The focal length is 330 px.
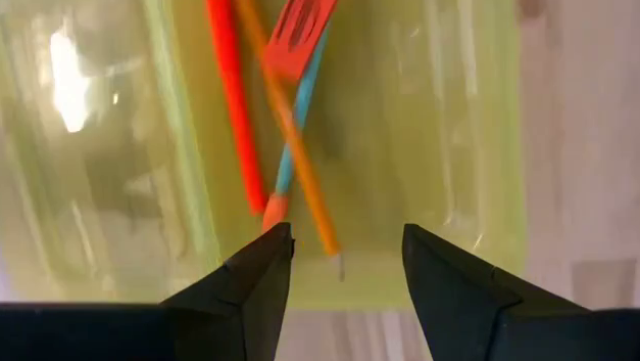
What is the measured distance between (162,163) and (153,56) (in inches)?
2.33

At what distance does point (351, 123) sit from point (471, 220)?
0.264ft

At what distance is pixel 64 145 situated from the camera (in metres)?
0.199

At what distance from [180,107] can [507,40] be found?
0.567 ft

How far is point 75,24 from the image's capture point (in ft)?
0.611

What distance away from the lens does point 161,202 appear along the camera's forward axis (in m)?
0.196

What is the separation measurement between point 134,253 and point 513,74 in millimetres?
235

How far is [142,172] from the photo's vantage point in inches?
7.68

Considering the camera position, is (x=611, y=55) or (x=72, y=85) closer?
(x=611, y=55)

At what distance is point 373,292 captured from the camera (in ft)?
0.614

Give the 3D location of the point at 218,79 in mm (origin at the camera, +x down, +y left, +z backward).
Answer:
(-54, 54, -178)

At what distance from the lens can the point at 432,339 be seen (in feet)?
0.278

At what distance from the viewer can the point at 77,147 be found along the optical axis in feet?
0.651

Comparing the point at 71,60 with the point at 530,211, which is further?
the point at 71,60

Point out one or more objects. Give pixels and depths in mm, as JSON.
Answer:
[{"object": "light-blue shaft", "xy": [299, 118], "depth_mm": 167}]

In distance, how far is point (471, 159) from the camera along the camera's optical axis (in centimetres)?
16.7

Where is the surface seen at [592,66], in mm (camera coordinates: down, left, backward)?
(-54, -129, -154)

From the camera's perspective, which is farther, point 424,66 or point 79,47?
point 79,47
